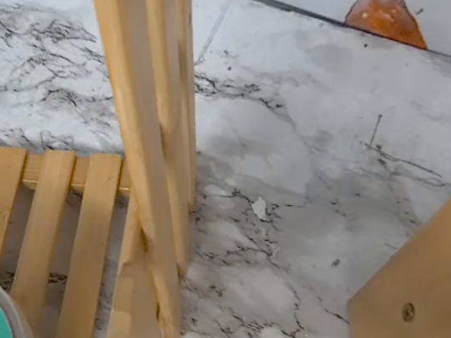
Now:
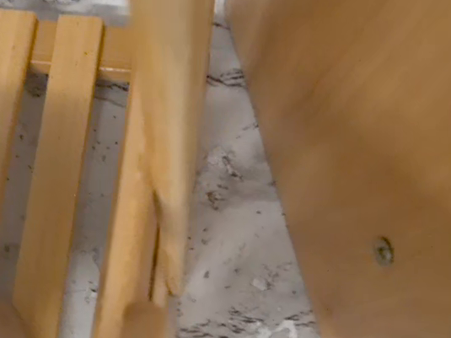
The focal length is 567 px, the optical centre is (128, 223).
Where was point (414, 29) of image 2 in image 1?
out of view
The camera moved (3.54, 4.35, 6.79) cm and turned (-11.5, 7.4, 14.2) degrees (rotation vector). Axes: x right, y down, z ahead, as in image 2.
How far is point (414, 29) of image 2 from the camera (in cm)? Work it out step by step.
Match in image 1: out of view, so can't triangulate
Depth ≈ 12.6 cm
